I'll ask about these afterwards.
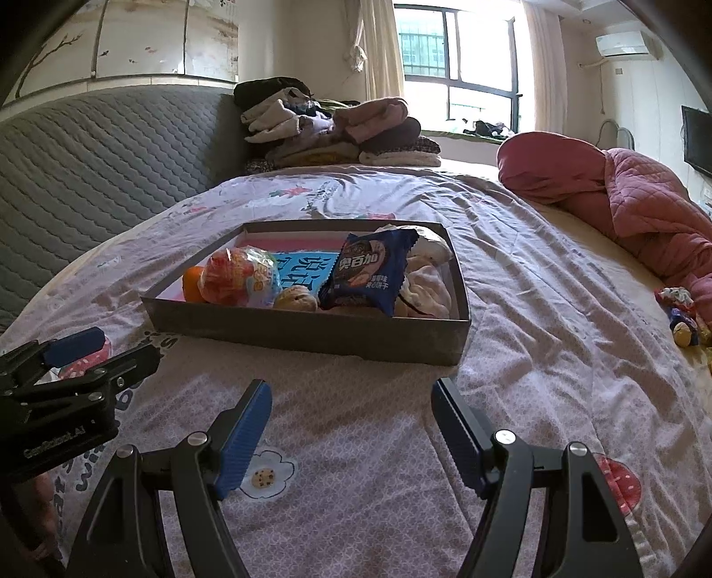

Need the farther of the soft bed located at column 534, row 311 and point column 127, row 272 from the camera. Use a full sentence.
Looking at the soft bed located at column 534, row 311 and point column 127, row 272, the one further back is point column 127, row 272.

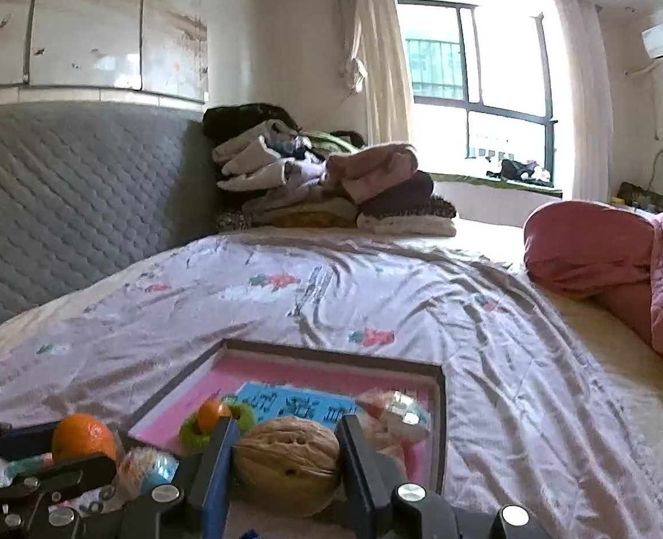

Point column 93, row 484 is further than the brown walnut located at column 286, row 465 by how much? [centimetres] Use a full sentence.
The difference in camera distance, point column 93, row 484 minus the brown walnut located at column 286, row 465, is 3.0 cm.

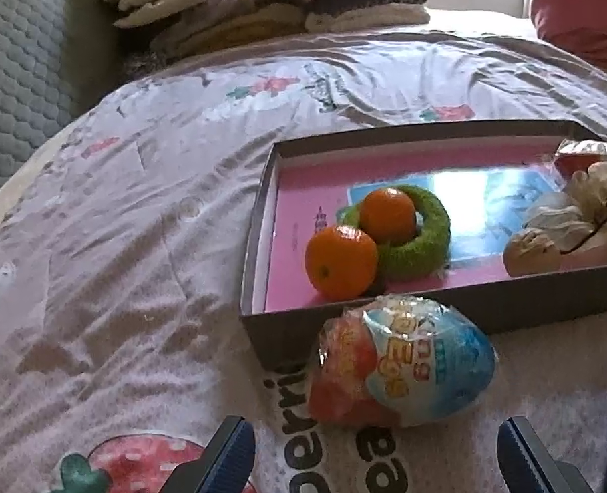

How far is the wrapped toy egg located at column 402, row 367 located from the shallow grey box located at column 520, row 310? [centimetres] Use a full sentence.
The actual distance between the wrapped toy egg located at column 402, row 367 and the shallow grey box located at column 520, row 310 is close to 8.7 cm.

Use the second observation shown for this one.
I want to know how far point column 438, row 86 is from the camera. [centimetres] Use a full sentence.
From where the picture was taken, point column 438, row 86 is about 316.2 cm away.

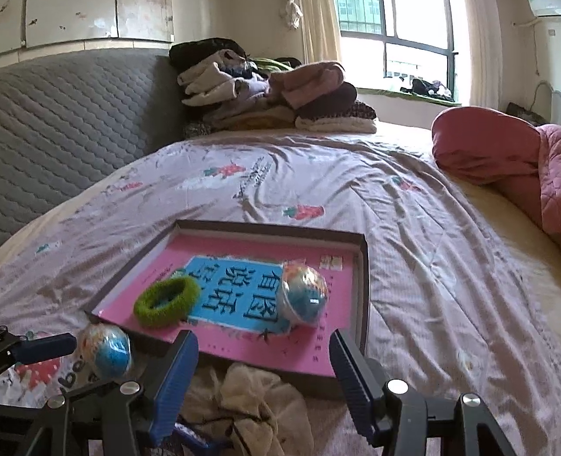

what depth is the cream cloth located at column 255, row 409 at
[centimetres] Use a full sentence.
From the viewpoint of this photo, the cream cloth located at column 255, row 409 is 14.5 cm away.

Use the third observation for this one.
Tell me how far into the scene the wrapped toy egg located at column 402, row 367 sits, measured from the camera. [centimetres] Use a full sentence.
The wrapped toy egg located at column 402, row 367 appears at a camera distance of 14.0 cm.

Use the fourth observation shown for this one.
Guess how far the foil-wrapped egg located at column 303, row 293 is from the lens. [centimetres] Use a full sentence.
The camera's distance to the foil-wrapped egg located at column 303, row 293 comes out to 23.5 cm.

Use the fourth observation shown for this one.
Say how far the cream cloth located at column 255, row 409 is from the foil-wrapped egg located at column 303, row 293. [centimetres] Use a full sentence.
As the crow flies, the cream cloth located at column 255, row 409 to the foil-wrapped egg located at column 303, row 293 is 11.3 cm.

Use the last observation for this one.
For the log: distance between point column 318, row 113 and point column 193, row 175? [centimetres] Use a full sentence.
The distance of point column 318, row 113 from point column 193, row 175 is about 75.8 cm.

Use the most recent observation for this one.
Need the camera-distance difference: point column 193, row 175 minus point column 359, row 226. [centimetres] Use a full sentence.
Relative to the camera, point column 193, row 175 is deeper than point column 359, row 226 by 24.3 cm.

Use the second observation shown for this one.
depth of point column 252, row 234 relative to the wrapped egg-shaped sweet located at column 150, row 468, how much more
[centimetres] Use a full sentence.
From the viewpoint, point column 252, row 234 is farther than the wrapped egg-shaped sweet located at column 150, row 468 by approximately 101.4 cm.

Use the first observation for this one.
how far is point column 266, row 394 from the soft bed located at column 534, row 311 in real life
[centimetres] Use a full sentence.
The vector from the soft bed located at column 534, row 311 to point column 266, row 394 has a length of 24.1 cm.

